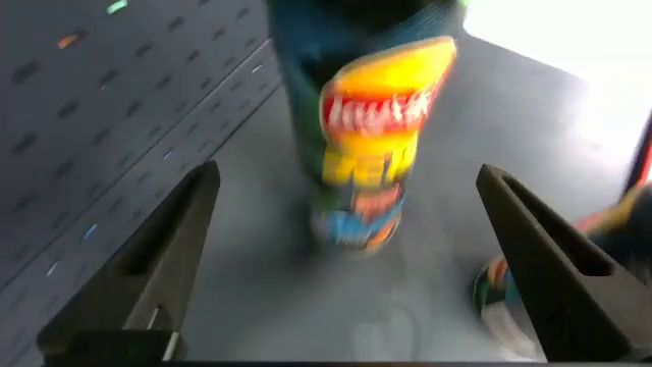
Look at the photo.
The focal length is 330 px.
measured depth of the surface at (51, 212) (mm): 201
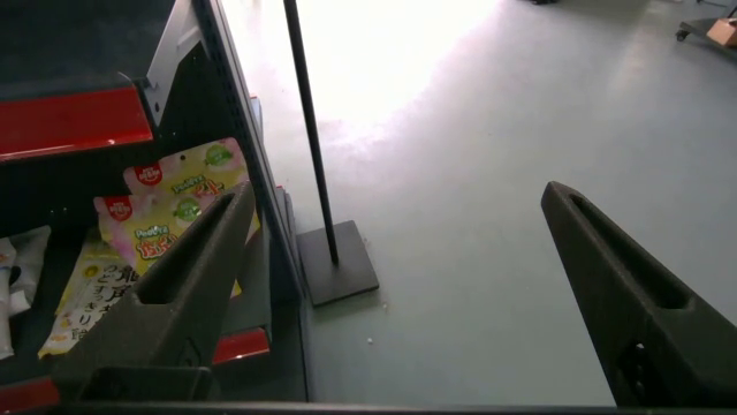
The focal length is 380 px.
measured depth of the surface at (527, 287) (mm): 1282
